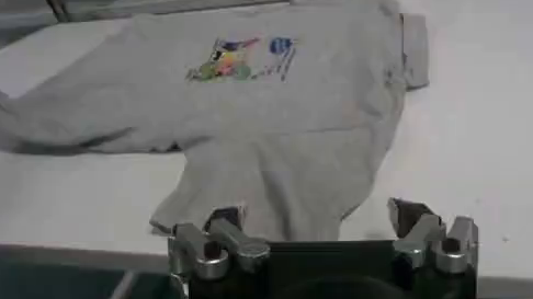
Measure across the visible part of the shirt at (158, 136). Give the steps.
Physical size ≈ 42.8 cm
Edges: (14, 151), (400, 112)
Size in pixels = √((400 - 14)² + (151 - 112)²) = 388 px
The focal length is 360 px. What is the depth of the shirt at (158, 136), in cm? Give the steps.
Depth = focal length × physical size / size in pixels = 360 × 42.8 / 388 = 39.7 cm
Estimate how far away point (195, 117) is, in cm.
40.5
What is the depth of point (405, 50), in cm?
45.6
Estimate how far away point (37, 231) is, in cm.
29.6
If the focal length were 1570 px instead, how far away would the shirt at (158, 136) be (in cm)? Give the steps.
Depth = focal length × physical size / size in pixels = 1570 × 42.8 / 388 = 173.2 cm
